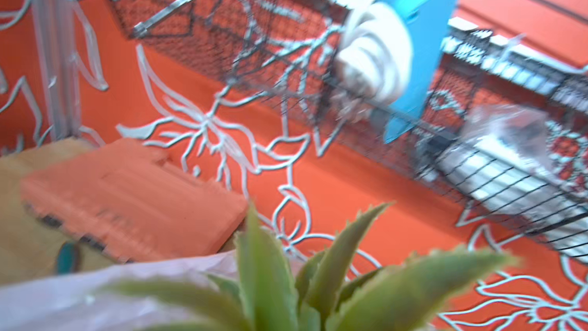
Input: Let me know whether the orange case exceeds 60 cm in width. Yes or no?
Output: no
Input: Need depth of the orange case from the camera. Measure in cm. A rough figure will do.
Output: 38 cm
